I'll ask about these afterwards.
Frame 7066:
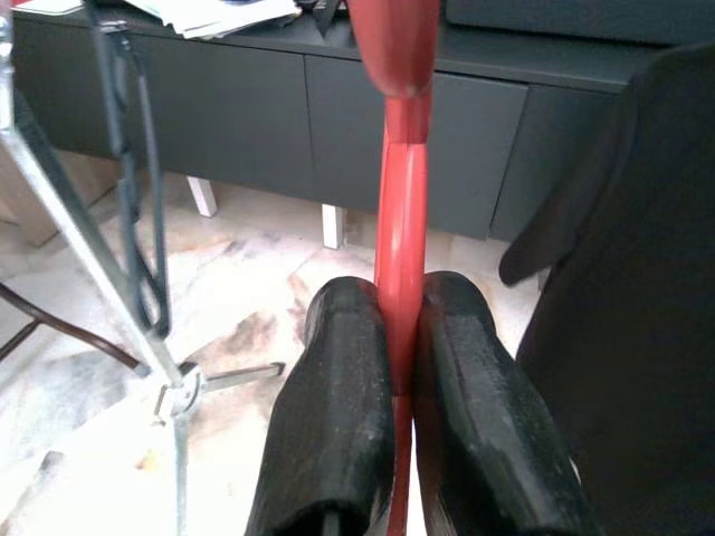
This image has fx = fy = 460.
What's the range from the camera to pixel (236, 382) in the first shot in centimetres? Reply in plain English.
From the lens, pixel (236, 382) in the first shot is about 78.7 cm away.
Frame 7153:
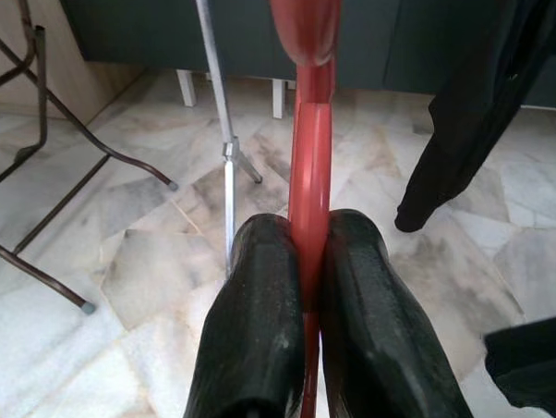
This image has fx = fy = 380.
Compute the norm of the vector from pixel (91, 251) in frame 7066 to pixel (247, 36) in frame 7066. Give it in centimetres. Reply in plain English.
Pixel (247, 36) in frame 7066 lies at a distance from pixel (91, 251) in frame 7066 of about 54.6 cm.
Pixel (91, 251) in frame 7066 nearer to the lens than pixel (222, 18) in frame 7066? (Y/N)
Y.
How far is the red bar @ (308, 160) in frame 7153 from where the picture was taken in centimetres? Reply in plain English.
The depth of the red bar @ (308, 160) in frame 7153 is 8.1 cm.
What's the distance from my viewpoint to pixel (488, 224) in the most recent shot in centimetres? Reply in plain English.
Along the camera's viewing axis, pixel (488, 224) in the most recent shot is 111.5 cm out.
